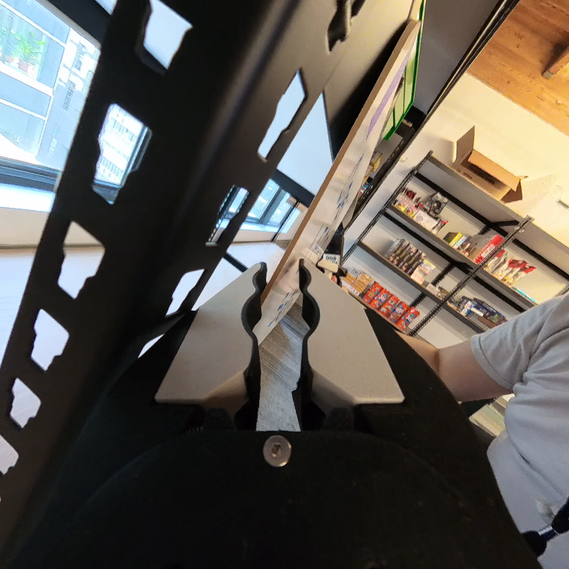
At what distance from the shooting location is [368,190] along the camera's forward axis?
111.5 centimetres

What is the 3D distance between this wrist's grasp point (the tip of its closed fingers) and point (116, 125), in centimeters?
76.4

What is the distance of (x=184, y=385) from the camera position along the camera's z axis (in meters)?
0.067

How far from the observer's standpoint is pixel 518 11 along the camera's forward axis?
251.6cm

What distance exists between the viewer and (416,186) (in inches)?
124.41

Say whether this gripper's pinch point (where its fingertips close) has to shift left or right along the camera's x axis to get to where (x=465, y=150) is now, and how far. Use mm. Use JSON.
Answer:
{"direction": "right", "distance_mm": 2046}

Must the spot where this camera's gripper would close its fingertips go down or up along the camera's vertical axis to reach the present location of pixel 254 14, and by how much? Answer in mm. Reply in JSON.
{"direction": "up", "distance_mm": 35}

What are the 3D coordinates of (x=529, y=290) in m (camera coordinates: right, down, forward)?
(3.145, 0.082, 3.062)

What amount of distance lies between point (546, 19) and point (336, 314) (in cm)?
447.2

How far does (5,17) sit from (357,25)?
0.832 meters

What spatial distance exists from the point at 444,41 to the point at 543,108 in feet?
11.297

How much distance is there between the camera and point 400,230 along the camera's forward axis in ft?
10.790

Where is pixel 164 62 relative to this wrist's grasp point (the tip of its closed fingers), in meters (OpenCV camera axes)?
(-0.027, -0.036, -0.098)

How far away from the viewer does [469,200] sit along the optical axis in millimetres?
2857

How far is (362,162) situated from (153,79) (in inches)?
6.76

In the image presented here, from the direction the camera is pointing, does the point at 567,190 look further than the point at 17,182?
Yes

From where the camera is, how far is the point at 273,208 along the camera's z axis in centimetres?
234.1

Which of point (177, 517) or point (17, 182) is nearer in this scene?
point (177, 517)

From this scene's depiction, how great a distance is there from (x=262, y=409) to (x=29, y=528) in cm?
73.4

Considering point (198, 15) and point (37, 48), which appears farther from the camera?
point (37, 48)

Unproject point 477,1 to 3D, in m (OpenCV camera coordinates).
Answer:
(0.435, -0.637, 0.537)

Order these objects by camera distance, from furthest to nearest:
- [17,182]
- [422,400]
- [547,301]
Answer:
[17,182], [547,301], [422,400]

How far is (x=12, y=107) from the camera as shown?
21.50 inches

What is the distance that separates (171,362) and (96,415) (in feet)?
0.068

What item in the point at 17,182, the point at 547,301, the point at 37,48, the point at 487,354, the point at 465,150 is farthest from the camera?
the point at 465,150

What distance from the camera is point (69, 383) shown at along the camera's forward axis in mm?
73

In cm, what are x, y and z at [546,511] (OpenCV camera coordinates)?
(30.1, 26.1, 27.4)
